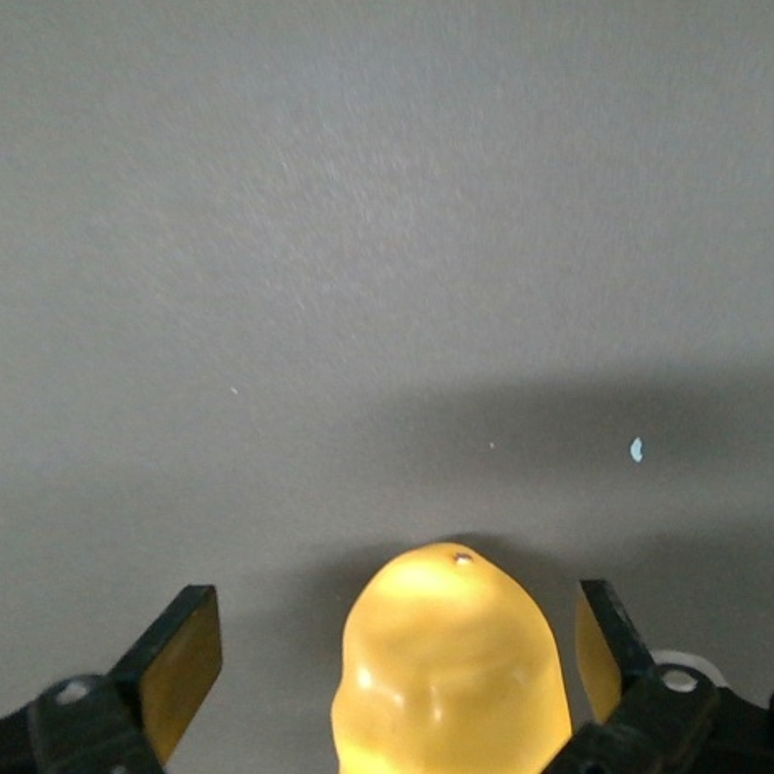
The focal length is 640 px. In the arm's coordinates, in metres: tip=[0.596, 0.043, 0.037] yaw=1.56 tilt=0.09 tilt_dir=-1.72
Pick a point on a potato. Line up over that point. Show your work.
Potato: pixel (444, 667)
Going straight down, the gripper lands at: (402, 621)
Gap right in the picture ≈ 0.011 m
Gap up in the picture ≈ -0.008 m
Picture right, in the arm's axes = (cos(yaw), sin(yaw)) = (cos(1.56), sin(1.56)) = (0.011, 1.000)
Picture up, in the arm's axes = (-sin(yaw), cos(yaw)) = (-1.000, 0.011)
Move = gap right × picture right + gap up × picture up = 0.011 × (0.011, 1.000) + (-0.008) × (-1.000, 0.011) = (0.008, 0.011) m
New position = tip + move = (0.596, 0.043) + (0.008, 0.011) = (0.604, 0.054) m
Distance to move = √(0.008² + 0.011²) = 0.014 m
Lined up before the move (within 0.02 m)? 0.014 < 0.02, so yes
